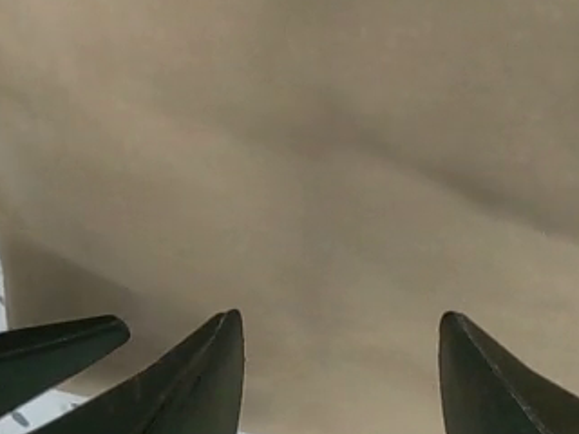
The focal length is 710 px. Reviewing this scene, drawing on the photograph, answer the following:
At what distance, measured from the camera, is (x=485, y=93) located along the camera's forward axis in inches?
6.67

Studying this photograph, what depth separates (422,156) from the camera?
184 mm

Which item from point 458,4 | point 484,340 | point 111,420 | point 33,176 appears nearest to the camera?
point 111,420

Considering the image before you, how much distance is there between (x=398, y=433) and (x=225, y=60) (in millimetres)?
138

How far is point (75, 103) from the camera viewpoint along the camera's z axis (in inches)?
8.37

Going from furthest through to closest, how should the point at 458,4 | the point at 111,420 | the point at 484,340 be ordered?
1. the point at 458,4
2. the point at 484,340
3. the point at 111,420

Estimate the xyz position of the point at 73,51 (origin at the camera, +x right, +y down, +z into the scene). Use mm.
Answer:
(-60, -46, 204)

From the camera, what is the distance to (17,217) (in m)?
0.238

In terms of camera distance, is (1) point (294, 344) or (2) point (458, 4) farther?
(1) point (294, 344)

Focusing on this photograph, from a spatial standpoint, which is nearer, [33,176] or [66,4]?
[66,4]

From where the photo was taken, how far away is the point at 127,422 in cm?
8.8

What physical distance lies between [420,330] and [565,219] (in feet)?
0.190

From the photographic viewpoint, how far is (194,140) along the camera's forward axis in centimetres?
20.6

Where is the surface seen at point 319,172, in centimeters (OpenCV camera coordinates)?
(0.9, -1.2, 19.8)

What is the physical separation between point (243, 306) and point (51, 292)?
2.69 inches

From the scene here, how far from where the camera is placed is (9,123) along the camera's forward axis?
0.222 m

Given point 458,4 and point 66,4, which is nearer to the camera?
point 458,4

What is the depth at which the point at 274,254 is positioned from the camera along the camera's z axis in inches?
8.61

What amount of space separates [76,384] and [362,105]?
16.4 cm

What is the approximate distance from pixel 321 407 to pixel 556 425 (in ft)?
0.564

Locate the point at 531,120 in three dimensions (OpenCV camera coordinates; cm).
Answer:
(5.8, -2.3, 16.9)

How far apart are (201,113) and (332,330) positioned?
0.079 m

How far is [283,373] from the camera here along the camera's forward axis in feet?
0.802
